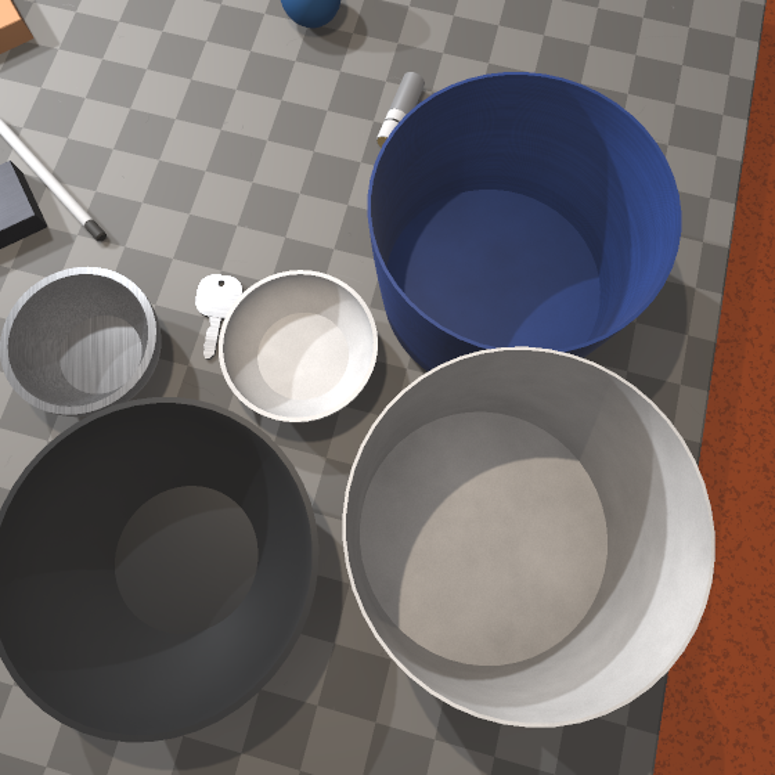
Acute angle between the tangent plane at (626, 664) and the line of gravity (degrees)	0°
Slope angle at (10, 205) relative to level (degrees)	0°
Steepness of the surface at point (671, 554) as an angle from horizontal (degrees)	90°
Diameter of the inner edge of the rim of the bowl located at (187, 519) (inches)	6 inches
